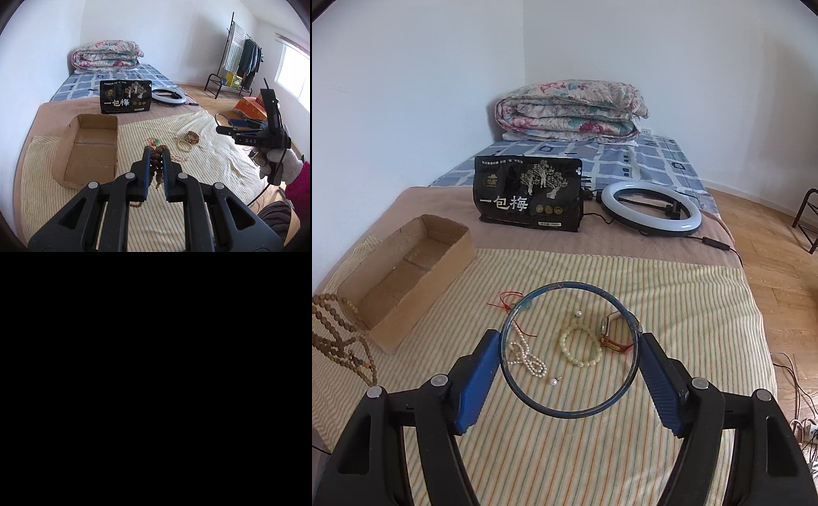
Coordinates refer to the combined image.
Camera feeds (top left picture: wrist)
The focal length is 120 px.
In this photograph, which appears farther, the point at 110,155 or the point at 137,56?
the point at 137,56

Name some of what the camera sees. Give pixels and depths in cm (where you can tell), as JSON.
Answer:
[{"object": "orange box", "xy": [250, 108], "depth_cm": 130.9}, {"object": "black snack bag", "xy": [125, 98], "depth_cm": 51.0}, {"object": "clothes rack", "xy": [240, 64], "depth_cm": 167.6}, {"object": "open cardboard box", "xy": [93, 147], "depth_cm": 34.7}, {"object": "brown wooden bead string", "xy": [156, 163]}, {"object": "green pendant", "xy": [156, 141], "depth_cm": 42.5}]

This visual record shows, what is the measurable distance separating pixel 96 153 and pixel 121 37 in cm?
156.0

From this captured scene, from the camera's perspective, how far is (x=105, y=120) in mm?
407

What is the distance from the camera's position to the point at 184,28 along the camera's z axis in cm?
140.5

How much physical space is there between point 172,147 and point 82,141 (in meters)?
0.317

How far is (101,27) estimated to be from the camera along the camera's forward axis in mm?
1053

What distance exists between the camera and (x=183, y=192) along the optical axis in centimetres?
6.3

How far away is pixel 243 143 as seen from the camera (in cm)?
16.6

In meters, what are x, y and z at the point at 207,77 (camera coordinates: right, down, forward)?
(1.067, -0.917, 2.170)

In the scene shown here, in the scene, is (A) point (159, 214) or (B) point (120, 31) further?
(B) point (120, 31)

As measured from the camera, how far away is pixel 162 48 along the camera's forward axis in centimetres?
155.4

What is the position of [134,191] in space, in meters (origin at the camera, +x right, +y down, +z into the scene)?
(-0.013, 0.043, 0.064)

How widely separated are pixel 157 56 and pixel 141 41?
1.173 feet

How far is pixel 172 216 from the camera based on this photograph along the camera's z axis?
22.8 centimetres

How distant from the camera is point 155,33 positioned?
53.85 inches

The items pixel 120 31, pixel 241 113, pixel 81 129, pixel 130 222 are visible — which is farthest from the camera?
pixel 241 113

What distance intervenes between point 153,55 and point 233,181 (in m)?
1.777
